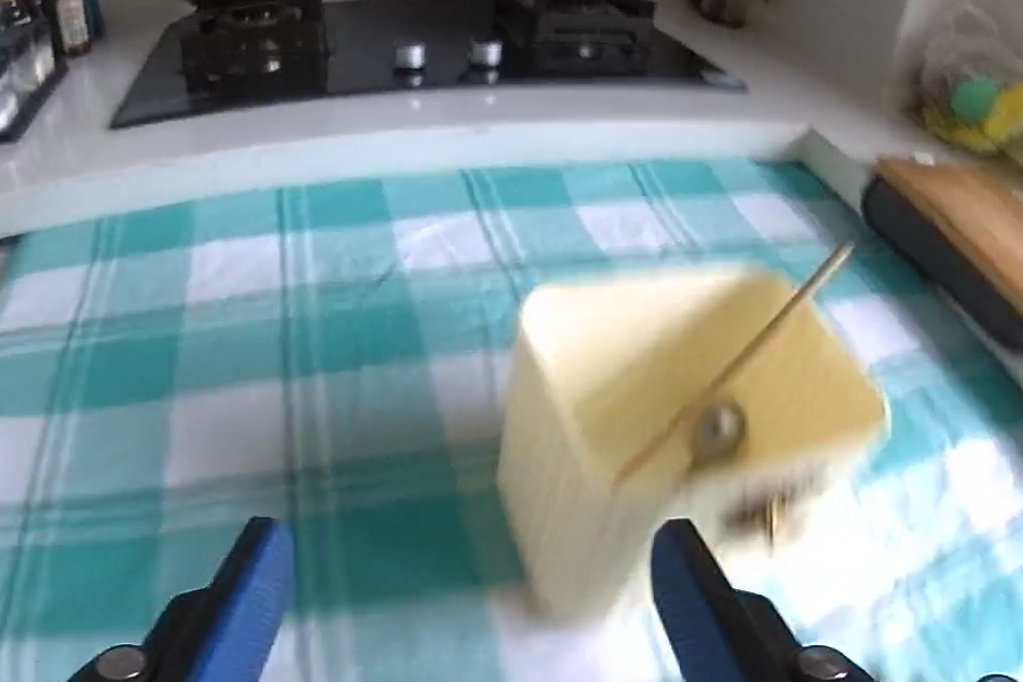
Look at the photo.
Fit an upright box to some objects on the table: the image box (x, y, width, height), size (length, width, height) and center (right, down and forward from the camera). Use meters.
1. cream plastic container: [499, 264, 389, 356], [0.172, 0.135, 0.124], [0.085, 0.056, 0.334] m

